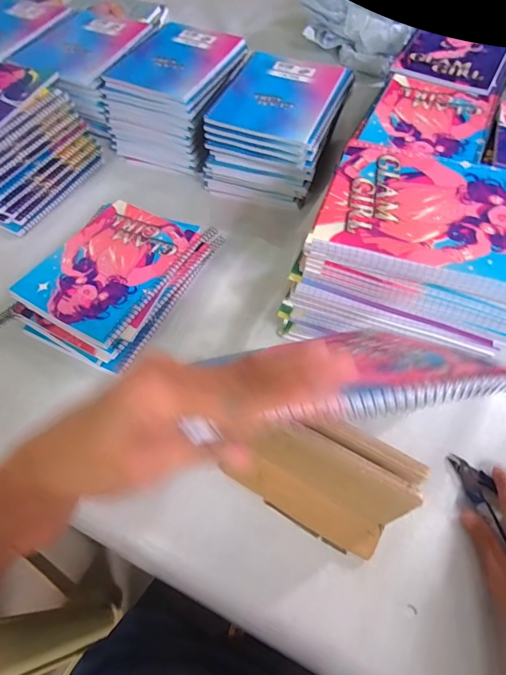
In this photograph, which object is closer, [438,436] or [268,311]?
[438,436]

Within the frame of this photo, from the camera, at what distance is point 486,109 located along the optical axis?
53.6 centimetres

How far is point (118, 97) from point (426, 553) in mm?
741

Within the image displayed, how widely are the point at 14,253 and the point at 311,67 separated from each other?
1.758ft

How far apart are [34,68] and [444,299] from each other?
27.48 inches

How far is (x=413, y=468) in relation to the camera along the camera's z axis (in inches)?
11.71

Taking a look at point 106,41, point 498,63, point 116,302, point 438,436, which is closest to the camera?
point 438,436

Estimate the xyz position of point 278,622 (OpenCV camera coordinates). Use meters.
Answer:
(0.022, 0.246, 0.338)

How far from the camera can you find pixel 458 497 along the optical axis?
0.39m

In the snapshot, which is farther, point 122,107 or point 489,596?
point 122,107

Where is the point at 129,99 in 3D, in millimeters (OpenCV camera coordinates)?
(-197, -378, 621)

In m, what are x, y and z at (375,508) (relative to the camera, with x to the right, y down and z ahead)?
(0.117, 0.162, 0.371)

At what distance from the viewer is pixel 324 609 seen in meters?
0.34

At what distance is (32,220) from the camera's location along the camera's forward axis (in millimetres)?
590

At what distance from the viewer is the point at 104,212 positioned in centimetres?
55.1

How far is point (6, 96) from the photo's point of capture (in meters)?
0.57

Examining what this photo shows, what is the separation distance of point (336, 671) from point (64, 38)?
95.3 cm

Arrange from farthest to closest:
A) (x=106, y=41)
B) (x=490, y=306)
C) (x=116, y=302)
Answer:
(x=106, y=41), (x=116, y=302), (x=490, y=306)

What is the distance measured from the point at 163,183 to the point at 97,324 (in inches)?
12.77

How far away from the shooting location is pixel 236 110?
1.820ft

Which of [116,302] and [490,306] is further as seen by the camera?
[116,302]

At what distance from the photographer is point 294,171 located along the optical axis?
22.13 inches

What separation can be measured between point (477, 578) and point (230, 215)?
0.56 m
